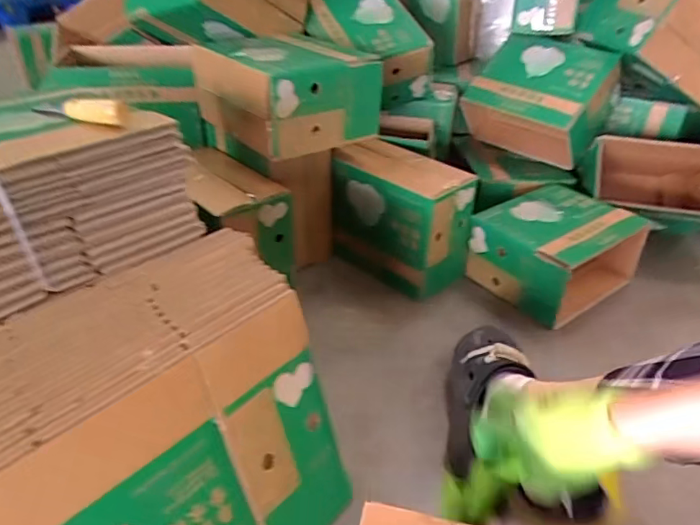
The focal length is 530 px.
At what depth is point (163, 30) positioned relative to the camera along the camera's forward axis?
1.004 meters

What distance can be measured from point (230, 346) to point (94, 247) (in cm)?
19.1

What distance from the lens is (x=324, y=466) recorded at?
60.9 centimetres

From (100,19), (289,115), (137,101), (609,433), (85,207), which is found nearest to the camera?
(609,433)

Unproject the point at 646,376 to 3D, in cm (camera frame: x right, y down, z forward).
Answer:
(30.0, 11.5, 53.3)

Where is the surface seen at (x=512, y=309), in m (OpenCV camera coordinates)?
(0.297, 0.085, 0.960)

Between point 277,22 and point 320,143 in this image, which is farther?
point 277,22

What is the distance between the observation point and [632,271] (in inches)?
41.95

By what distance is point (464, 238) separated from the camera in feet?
3.264

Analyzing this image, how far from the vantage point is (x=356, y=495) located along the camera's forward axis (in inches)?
25.25

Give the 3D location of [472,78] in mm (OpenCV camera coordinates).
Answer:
(294, -444, 1268)

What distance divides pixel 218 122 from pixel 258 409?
610mm

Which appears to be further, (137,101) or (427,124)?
(427,124)

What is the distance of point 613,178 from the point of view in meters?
1.189

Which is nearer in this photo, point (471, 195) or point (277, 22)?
point (471, 195)

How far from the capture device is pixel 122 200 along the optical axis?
0.561 meters

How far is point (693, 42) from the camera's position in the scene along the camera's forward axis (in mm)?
1119

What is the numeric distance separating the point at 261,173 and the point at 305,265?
207 millimetres

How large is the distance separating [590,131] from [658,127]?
0.251 meters

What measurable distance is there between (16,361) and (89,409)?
3.99 inches

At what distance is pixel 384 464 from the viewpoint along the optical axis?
2.292 ft

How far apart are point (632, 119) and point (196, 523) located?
1.295 metres

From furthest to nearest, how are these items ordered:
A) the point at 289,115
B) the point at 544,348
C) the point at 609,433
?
the point at 544,348 > the point at 289,115 > the point at 609,433
